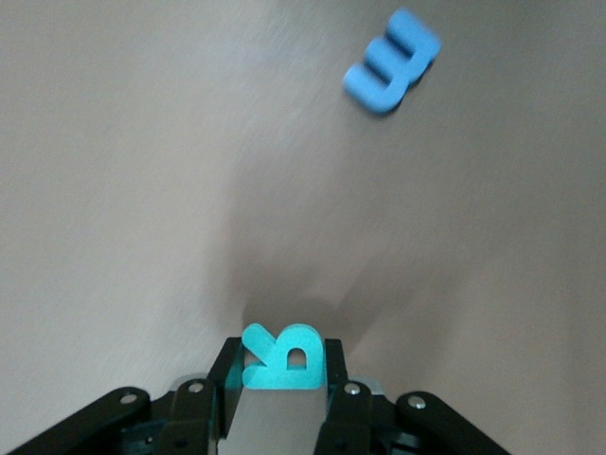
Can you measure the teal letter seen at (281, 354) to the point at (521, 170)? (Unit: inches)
5.1 inches.

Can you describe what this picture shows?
A black two-fingered gripper has a teal letter R between its fingertips, while a blue letter E lies farther away on a plain greyish surface.

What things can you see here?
A black gripper, a teal letter R and a blue letter E on a plain greyish surface.

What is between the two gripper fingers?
The teal letter R is between them.

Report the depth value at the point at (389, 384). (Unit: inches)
6.6 inches.

